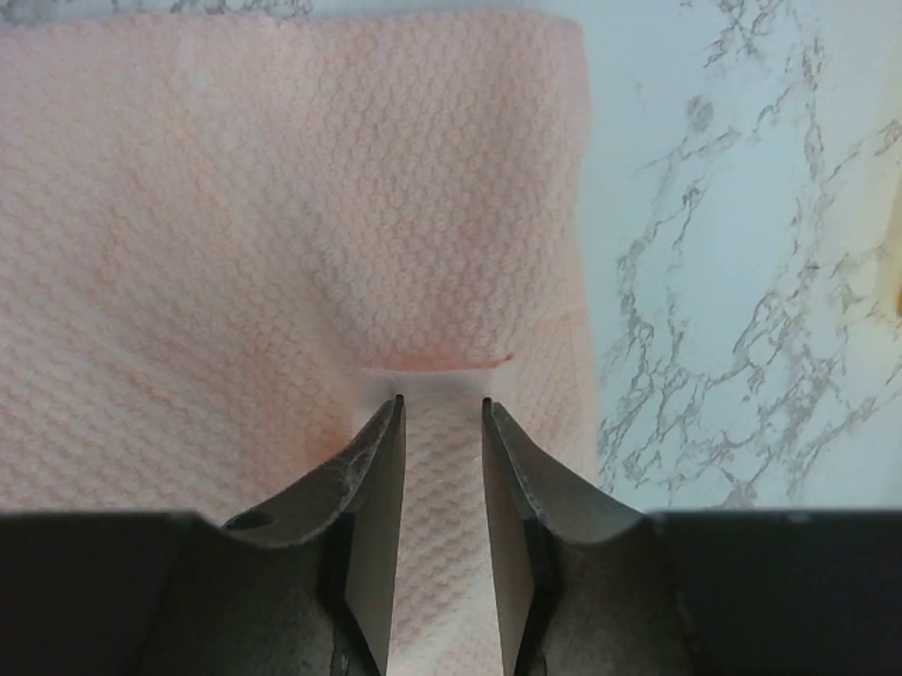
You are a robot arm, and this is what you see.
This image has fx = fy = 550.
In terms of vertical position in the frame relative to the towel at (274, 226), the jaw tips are further down.
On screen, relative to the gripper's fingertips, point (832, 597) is lower.
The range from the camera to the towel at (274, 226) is 5.8 in.
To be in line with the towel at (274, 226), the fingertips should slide 1.8 in left.
